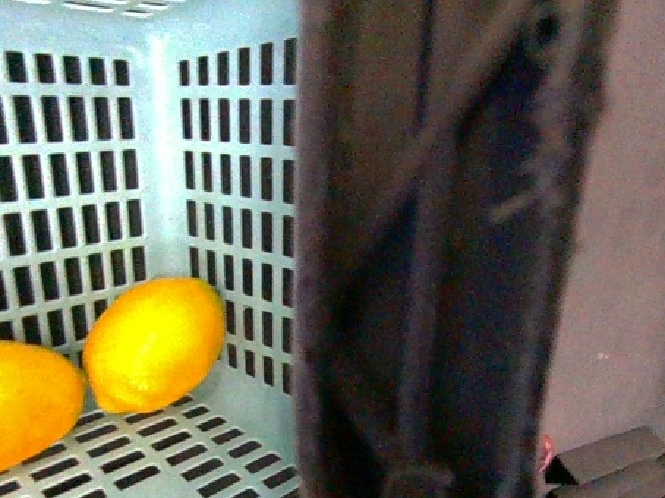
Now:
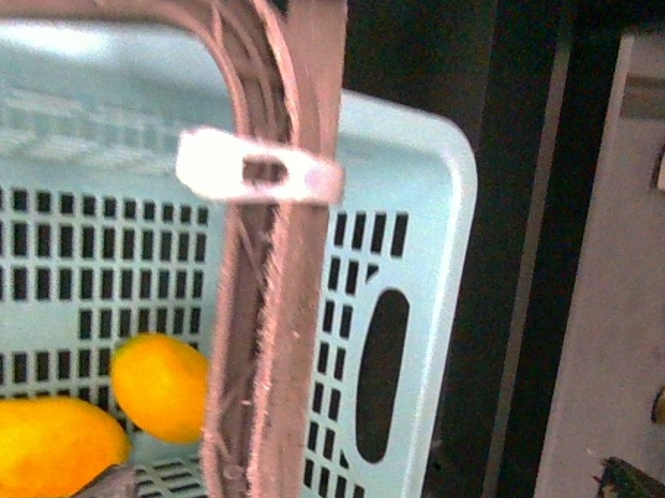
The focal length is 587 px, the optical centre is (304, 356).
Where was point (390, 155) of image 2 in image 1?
out of view
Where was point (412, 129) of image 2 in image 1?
out of view
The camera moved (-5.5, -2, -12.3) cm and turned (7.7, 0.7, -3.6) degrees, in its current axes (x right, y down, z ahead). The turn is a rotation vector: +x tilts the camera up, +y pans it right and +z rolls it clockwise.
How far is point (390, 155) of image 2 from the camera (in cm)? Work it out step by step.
Same point in image 1: out of view, so can't triangulate
Estimated depth ≈ 29.4 cm
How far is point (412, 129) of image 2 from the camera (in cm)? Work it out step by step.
Same point in image 1: out of view, so can't triangulate
Estimated depth ≈ 27.0 cm
